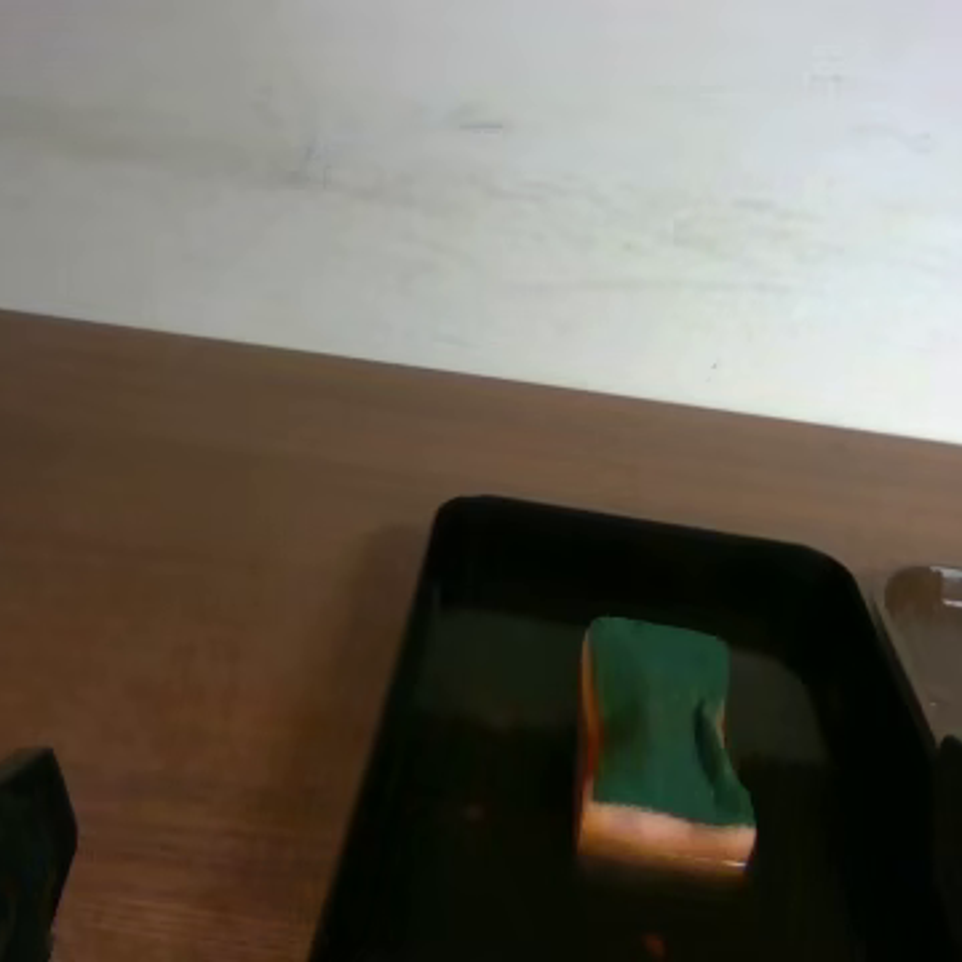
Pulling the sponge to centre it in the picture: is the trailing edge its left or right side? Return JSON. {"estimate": "right"}
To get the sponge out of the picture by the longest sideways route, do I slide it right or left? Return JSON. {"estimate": "left"}
